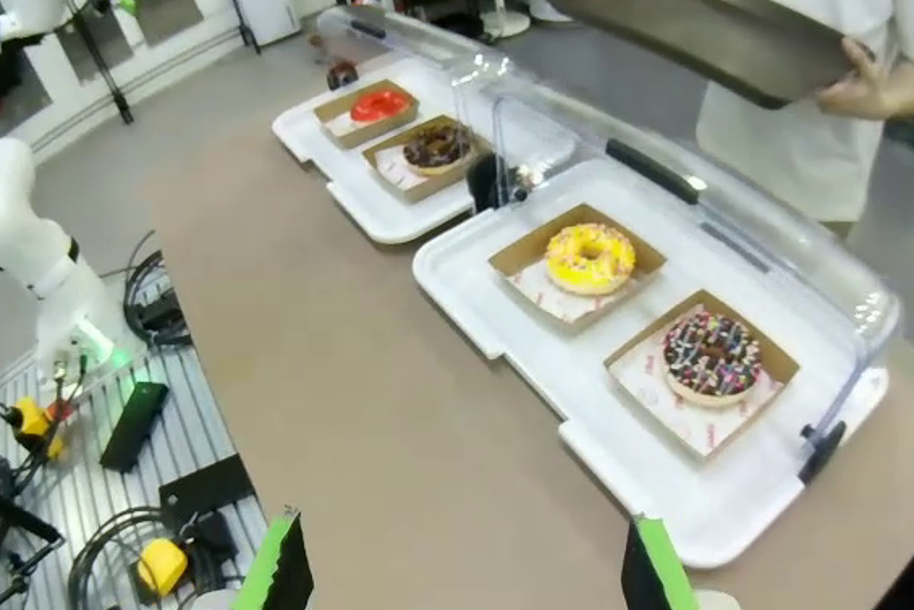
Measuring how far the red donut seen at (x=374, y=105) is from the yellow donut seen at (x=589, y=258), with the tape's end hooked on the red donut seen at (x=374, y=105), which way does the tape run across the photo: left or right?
right
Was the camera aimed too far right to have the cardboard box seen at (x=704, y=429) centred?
no
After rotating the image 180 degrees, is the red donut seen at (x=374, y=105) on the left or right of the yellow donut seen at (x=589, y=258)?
right
